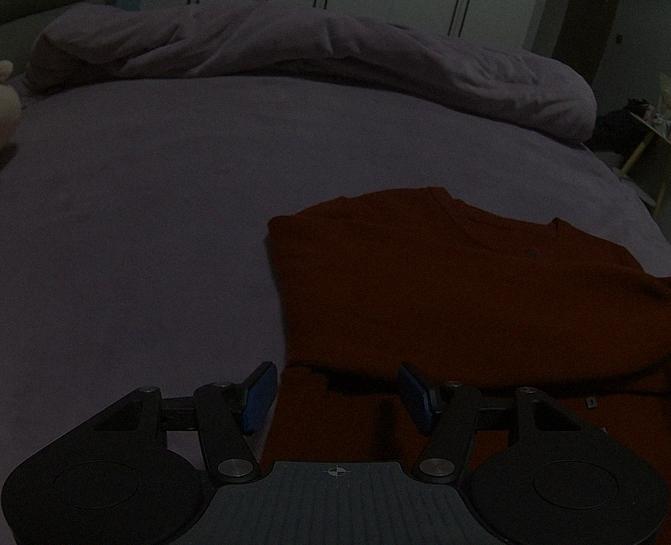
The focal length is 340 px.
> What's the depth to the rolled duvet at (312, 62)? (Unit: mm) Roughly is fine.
668 mm
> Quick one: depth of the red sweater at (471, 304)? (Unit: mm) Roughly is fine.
219 mm
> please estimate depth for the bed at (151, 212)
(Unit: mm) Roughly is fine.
284 mm
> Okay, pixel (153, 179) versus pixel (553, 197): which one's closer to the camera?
Pixel (153, 179)
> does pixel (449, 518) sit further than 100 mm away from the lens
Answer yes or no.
No
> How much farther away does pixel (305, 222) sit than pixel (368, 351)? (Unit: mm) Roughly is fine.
89 mm
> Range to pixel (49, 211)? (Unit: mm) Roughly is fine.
267 mm
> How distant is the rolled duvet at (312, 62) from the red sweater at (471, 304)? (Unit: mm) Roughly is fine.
688 mm
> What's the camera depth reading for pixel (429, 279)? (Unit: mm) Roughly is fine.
238 mm
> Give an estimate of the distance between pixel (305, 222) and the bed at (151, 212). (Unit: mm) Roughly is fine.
150 mm
